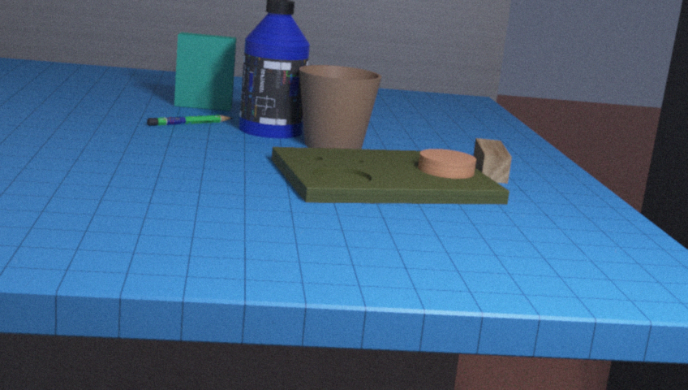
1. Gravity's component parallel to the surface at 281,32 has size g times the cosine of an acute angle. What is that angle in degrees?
38 degrees
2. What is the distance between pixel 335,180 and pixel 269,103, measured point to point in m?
0.19 m
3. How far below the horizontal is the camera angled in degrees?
16 degrees
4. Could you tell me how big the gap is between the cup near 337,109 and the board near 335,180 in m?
0.03 m
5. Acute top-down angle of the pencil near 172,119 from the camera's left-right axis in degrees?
36 degrees
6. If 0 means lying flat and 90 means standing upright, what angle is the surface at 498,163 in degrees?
90 degrees
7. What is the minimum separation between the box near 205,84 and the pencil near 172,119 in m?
0.06 m
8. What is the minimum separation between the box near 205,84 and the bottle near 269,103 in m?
0.06 m
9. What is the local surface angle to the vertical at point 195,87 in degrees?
0 degrees
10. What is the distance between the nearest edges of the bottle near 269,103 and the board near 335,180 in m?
0.09 m
